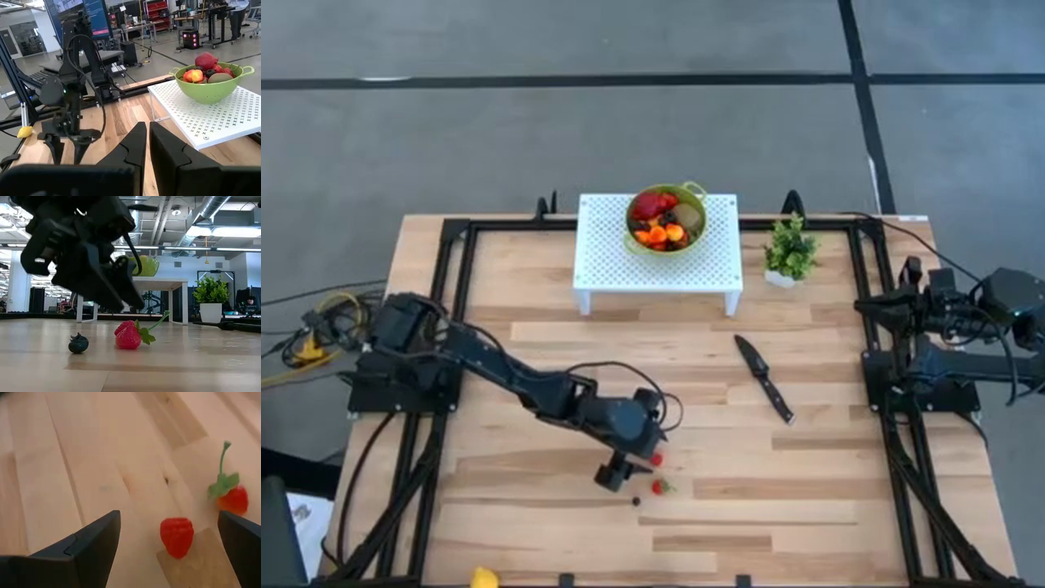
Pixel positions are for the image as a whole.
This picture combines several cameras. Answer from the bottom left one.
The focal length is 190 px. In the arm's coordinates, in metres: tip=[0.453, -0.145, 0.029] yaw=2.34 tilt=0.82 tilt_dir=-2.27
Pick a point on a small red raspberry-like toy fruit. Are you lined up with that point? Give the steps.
Small red raspberry-like toy fruit: pixel (176, 535)
Where the gripper would land if it went straight down: (173, 524)
Error right in the image ≈ 0.002 m
Error up in the image ≈ -0.007 m
Image right, in the arm's axes = (cos(yaw), sin(yaw)) = (cos(2.34), sin(2.34)) = (-0.696, 0.718)
Image up, in the arm's axes = (-sin(yaw), cos(yaw)) = (-0.718, -0.696)
Move = error right * image right + error up * image up = 0.002 * (-0.696, 0.718) + (-0.007) * (-0.718, -0.696) = (0.004, 0.006) m
New position = tip + move = (0.453, -0.145) + (0.004, 0.006) = (0.457, -0.139) m
Length of the move = sqrt(0.004^2 + 0.006^2) = 0.007 m
Lined up (within 0.02 m)? 0.007 < 0.02, so yes
